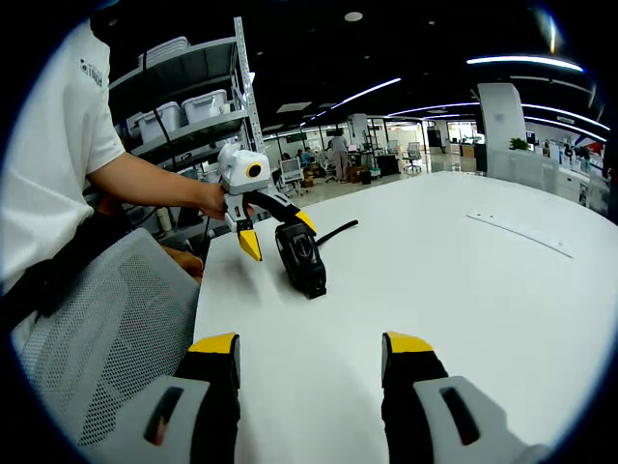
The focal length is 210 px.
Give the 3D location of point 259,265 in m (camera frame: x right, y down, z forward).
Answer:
(-0.099, 0.050, 0.373)

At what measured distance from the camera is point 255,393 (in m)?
0.141

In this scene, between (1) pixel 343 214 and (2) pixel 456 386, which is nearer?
(2) pixel 456 386

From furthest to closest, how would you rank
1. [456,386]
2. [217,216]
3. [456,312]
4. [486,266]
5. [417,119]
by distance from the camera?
1. [417,119]
2. [217,216]
3. [486,266]
4. [456,312]
5. [456,386]

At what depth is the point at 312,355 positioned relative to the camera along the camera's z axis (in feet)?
0.579

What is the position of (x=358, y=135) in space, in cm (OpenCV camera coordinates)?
(131.5, -290.4, 514.3)

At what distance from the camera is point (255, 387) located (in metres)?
0.148

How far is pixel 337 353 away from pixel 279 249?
0.171 m

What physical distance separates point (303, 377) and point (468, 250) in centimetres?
30.3

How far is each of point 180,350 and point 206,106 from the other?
1295mm

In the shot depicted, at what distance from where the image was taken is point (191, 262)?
2.856 feet

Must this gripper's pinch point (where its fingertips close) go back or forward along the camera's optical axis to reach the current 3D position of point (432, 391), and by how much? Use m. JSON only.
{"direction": "back", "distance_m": 0.084}

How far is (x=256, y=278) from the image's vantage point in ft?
1.087

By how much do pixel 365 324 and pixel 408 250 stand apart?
16.5 cm

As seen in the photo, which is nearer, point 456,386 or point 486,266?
point 456,386

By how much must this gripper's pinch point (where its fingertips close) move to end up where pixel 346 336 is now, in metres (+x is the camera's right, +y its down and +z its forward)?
(0.031, 0.038, 0.065)

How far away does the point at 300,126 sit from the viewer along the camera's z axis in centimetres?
515.1

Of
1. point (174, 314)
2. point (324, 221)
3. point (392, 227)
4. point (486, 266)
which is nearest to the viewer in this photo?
point (486, 266)

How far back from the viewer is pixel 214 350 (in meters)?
0.081

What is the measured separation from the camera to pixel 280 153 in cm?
529.4

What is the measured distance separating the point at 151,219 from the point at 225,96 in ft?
3.109

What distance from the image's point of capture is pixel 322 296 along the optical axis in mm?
259

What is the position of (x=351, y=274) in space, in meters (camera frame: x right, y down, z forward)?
(0.058, 0.051, 0.289)

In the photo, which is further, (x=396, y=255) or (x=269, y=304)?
(x=396, y=255)

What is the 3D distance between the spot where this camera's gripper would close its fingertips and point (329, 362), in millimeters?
67

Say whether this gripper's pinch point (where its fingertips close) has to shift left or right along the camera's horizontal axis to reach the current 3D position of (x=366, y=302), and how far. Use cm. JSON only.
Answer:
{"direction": "right", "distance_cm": 6.1}
